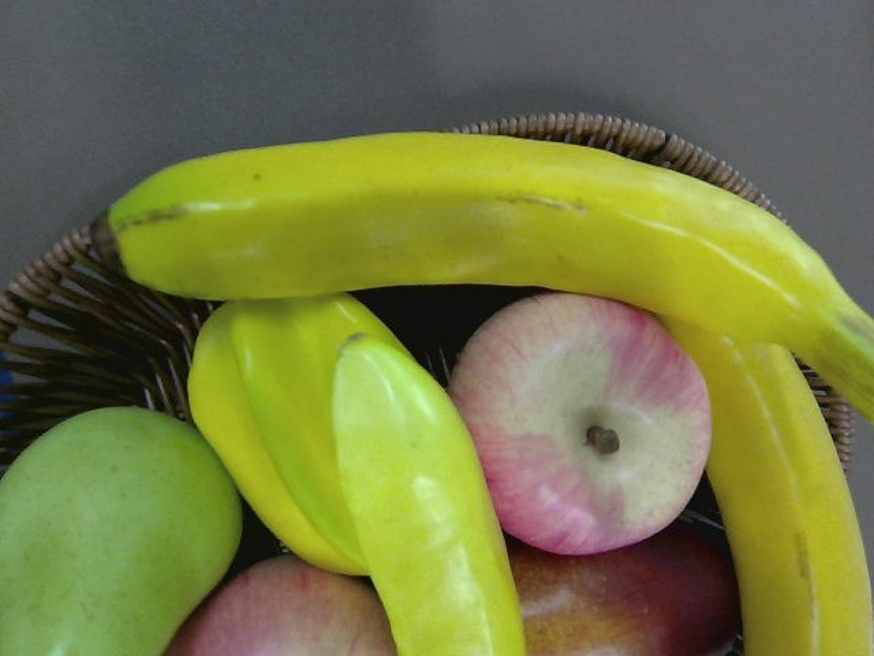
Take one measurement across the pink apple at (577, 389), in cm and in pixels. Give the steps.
Real span ~ 7.7 cm
Edge pixels: (541, 295), (637, 541)
Span in pixels = sqrt((637 - 541)**2 + (541 - 295)**2) = 264 px
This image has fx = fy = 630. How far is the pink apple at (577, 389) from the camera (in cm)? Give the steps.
Distance = focal length * real span / span in pixels = 630 * 7.7 / 264 = 18.4 cm
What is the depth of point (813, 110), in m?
0.263
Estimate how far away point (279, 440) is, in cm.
17.1
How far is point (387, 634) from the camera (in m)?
0.187
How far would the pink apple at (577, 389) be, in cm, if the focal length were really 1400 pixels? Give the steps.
Distance = focal length * real span / span in pixels = 1400 * 7.7 / 264 = 40.8 cm
